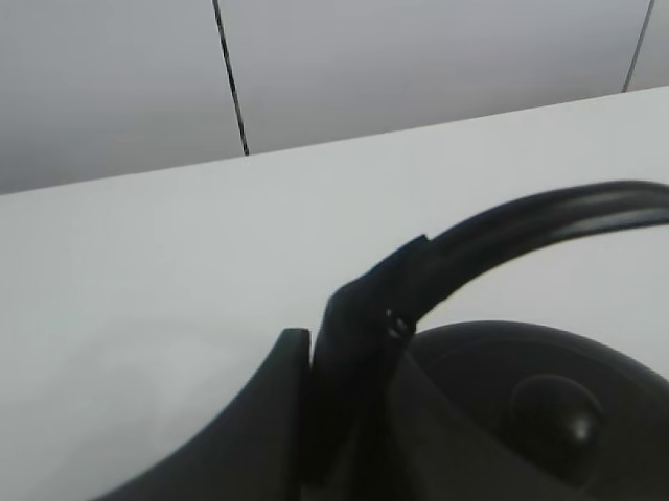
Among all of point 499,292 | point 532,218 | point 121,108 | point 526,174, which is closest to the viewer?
point 532,218

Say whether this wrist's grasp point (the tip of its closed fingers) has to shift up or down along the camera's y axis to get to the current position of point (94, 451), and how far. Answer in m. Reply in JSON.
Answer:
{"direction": "down", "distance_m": 0.066}

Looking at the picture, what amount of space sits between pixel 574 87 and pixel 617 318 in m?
0.353

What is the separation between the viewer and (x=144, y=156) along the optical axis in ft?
1.576

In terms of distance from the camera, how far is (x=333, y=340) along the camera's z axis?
8.5cm

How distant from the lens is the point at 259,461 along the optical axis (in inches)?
2.63

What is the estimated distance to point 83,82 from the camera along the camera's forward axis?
1.404ft

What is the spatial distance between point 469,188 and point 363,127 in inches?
7.31

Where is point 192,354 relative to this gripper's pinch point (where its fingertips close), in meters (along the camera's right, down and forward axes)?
(-0.071, 0.033, 0.144)

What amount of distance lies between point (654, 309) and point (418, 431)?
0.235 meters

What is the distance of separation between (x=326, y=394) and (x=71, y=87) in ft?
1.402

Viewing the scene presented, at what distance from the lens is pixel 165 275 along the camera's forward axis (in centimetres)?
31.3

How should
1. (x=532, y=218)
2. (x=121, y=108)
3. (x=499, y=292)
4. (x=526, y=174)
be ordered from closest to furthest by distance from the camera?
(x=532, y=218), (x=499, y=292), (x=526, y=174), (x=121, y=108)

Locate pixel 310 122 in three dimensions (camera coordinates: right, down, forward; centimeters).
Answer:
(-2.1, -10.2, 49.7)

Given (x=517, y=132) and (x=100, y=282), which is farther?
(x=517, y=132)

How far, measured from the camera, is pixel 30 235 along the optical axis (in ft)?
1.163

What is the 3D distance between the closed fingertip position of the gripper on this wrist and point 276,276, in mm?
186

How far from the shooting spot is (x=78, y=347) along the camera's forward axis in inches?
10.81

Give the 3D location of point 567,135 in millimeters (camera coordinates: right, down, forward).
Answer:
(179, -71, 396)

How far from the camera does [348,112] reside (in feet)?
1.636

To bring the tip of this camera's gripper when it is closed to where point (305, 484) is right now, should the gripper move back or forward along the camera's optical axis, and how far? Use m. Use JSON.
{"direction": "back", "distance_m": 0.025}

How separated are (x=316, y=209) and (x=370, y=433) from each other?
268 millimetres

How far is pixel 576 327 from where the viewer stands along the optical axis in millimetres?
256

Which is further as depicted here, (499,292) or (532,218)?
(499,292)

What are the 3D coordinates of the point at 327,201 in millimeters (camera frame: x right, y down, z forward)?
(-3, -18, 356)

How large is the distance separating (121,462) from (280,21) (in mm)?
348
